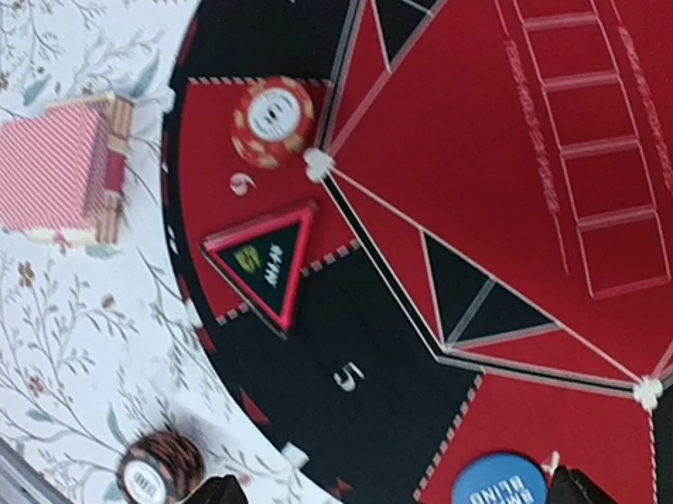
Going by the picture, should the blue disc be shifted left or right to make it more off-centre? Format: JSON -> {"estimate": "right"}
Is the blue disc more or less of a hazard to an arm working on the right side of the view than to one on the left? Format: JSON -> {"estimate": "more"}
